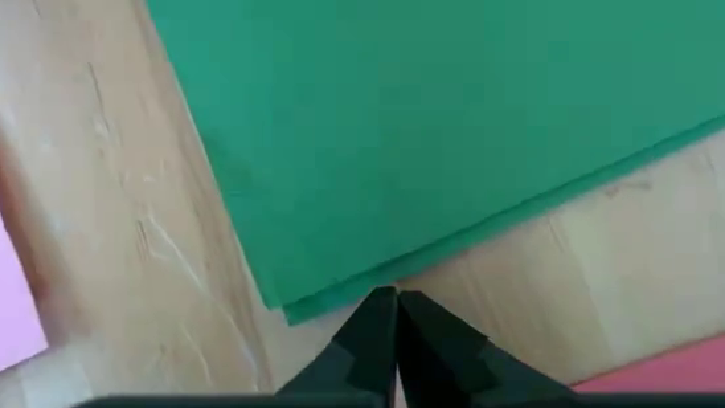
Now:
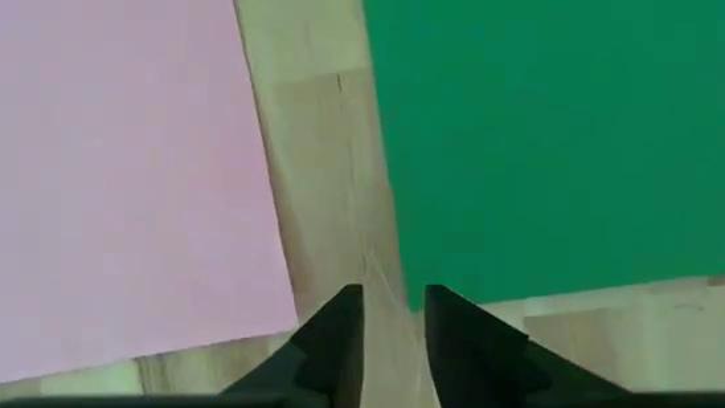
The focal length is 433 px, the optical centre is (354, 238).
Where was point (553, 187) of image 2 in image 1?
[403, 48]
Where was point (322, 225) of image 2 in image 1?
[70, 184]
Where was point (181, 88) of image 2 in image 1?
out of view
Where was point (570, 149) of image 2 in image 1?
out of view
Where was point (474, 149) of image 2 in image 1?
[272, 17]
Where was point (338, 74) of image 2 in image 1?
out of view
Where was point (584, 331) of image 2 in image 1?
[502, 265]
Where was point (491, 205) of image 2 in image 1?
[315, 97]
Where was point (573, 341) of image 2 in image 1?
[489, 284]
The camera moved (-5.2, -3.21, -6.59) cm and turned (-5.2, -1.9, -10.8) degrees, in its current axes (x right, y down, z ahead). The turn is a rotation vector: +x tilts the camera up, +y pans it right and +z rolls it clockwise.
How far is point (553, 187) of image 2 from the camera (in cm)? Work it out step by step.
Match in image 1: (403, 48)
Lens distortion: small
Without the rotation = (403, 48) rotated by (5.2, 1.9, 10.8) degrees = (460, 13)
Shift in y = 13 - 187 = -174 px
Pixels from centre = 13 - 238 = -225 px
Depth = (focal length * move down - pixels from centre * move ahead) / shift = (433 * (-3.21) - (-225) * (-6.59)) / (-174) = (-1389.93 - 1482.75) / (-174) = -2872.68 / (-174) = 16.5 cm
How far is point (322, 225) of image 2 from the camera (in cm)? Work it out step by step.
Match in image 1: (70, 184)
Lens distortion: small
Without the rotation = (70, 184) rotated by (5.2, 1.9, 10.8) degrees = (103, 94)
Shift in x = 103 - 322 = -219 px
Pixels from centre = 103 - 354 = -251 px
Depth = (focal length * move right - pixels from centre * move ahead) / shift = (433 * (-5.2) - (-251) * (-6.59)) / (-219) = (-2251.6 - 1654.09) / (-219) = -3905.69 / (-219) = 17.8 cm
